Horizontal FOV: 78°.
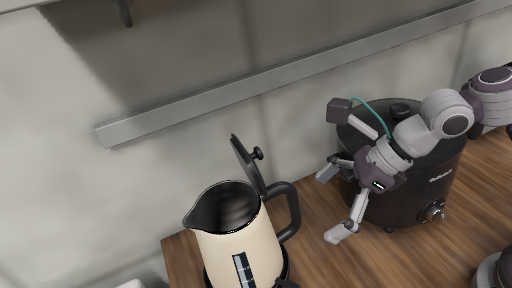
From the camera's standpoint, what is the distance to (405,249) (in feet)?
2.140

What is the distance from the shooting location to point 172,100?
0.585m

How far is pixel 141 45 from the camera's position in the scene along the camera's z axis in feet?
1.718

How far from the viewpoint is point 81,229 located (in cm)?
66.5

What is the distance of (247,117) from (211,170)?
0.149 m

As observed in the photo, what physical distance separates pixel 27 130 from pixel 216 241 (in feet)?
1.189

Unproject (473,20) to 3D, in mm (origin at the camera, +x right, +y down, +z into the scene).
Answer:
(557, -316, 807)

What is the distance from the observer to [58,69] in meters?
0.494

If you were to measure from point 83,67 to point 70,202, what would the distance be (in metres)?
0.279

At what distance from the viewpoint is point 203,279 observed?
669 mm

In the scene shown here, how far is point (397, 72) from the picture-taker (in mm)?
796

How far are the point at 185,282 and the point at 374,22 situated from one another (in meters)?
0.692

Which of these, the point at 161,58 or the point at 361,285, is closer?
the point at 161,58

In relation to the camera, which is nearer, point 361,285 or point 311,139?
point 361,285

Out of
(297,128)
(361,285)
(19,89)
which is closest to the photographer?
(19,89)

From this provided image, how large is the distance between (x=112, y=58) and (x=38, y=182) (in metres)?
0.272

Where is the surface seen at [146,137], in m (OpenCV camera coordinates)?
(-0.213, -0.013, 0.614)

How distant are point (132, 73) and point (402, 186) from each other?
530 mm

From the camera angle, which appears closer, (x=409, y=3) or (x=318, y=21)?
(x=318, y=21)

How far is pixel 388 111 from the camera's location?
2.089ft

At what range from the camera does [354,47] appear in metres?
0.675

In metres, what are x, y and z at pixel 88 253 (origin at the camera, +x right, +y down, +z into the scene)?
(-0.374, 0.245, 0.705)

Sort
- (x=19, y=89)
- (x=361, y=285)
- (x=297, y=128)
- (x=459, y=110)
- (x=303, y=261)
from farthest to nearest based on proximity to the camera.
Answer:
1. (x=297, y=128)
2. (x=303, y=261)
3. (x=361, y=285)
4. (x=19, y=89)
5. (x=459, y=110)
